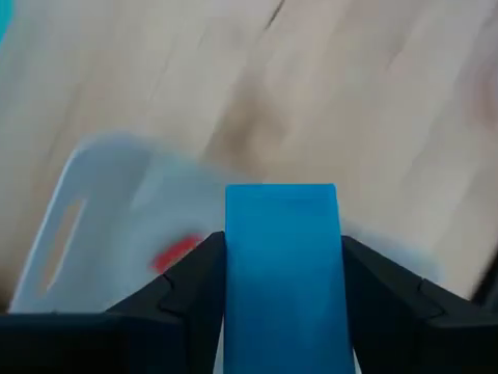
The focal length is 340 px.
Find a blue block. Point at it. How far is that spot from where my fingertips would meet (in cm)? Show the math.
Where the fingertips would meet: at (280, 249), depth ~ 11.0 cm
Blue block: at (285, 310), depth ~ 8.9 cm
Ahead = object depth - fingertip depth = 8.9 - 11.0 = -2.1 cm
Right of the fingertips ~ 0.0 cm
Down from the fingertips ~ 1.3 cm
Straight-line distance = sqrt(ahead**2 + right**2 + down**2) = sqrt((-2.1)**2 + 0.0**2 + 1.3**2) = 2.5 cm
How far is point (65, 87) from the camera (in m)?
0.23
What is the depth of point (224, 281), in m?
0.09
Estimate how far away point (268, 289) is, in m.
0.09
